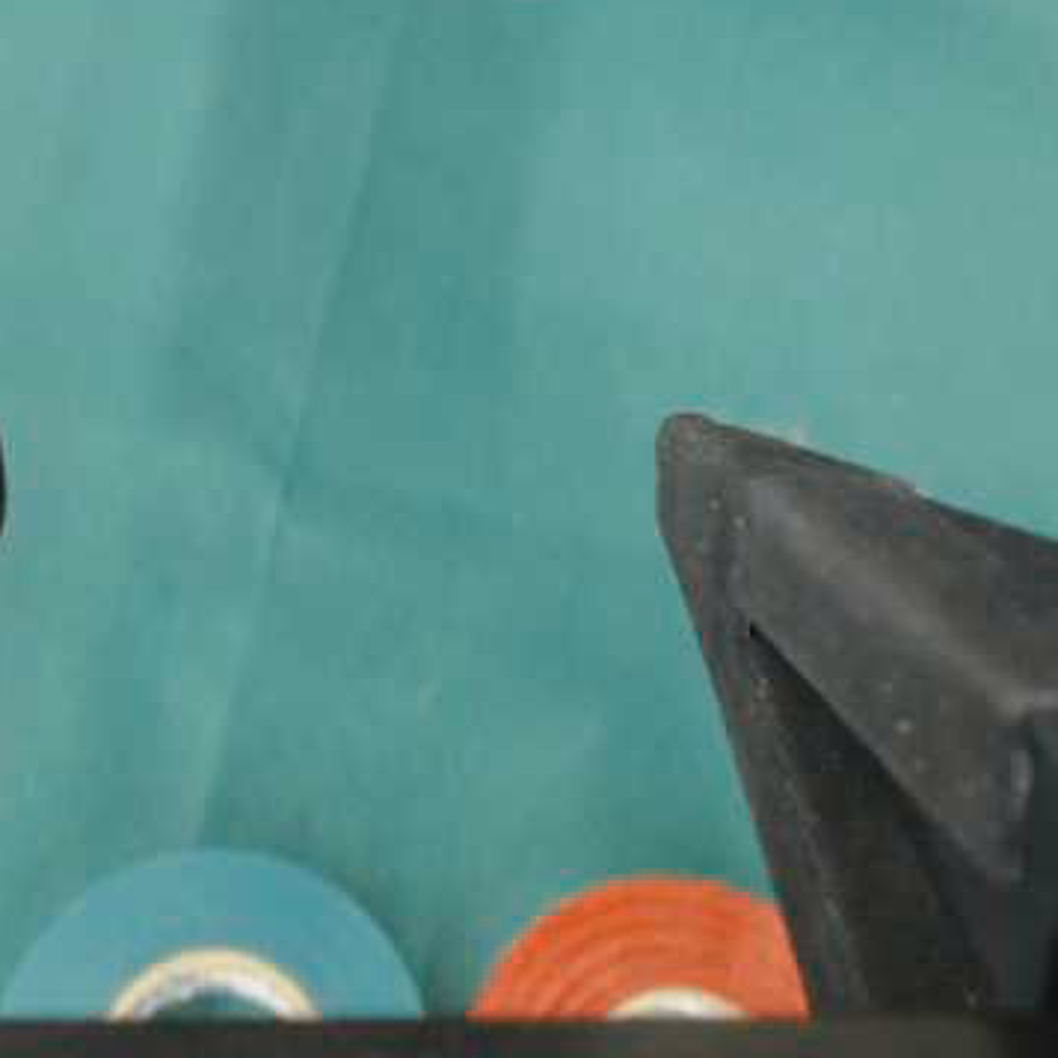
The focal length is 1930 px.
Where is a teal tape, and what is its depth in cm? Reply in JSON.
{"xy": [182, 902], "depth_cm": 30.5}
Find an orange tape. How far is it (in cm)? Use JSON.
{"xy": [638, 937], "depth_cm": 30.6}
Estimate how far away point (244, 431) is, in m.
0.360
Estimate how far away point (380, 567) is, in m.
0.350
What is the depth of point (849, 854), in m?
0.121
